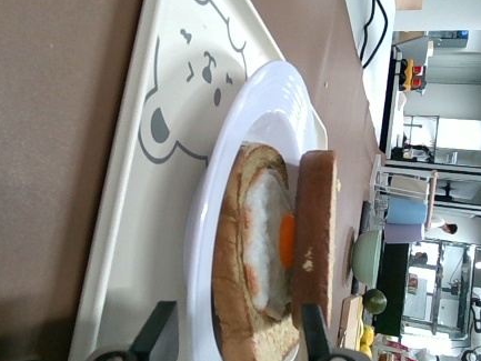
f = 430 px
### Verify: TCP axis passes within 0.41 inches of the fried egg at (267, 240).
Options: Yes | No
No

### Does the TCP fall short of the fried egg at (267, 240) after 1 inch along its heading?
Options: Yes | No
Yes

